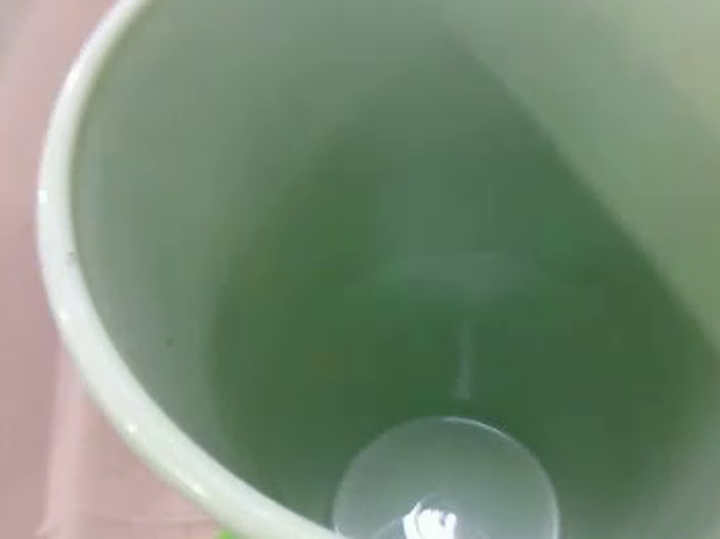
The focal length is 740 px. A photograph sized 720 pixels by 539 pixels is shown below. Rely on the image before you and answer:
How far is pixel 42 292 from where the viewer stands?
0.432 m

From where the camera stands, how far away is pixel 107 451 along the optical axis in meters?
0.346

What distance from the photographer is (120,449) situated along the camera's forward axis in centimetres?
34.8

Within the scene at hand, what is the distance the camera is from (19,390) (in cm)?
38.8

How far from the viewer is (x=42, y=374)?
395 millimetres

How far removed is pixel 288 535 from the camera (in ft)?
0.181

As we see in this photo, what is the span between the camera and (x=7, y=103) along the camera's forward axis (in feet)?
1.826
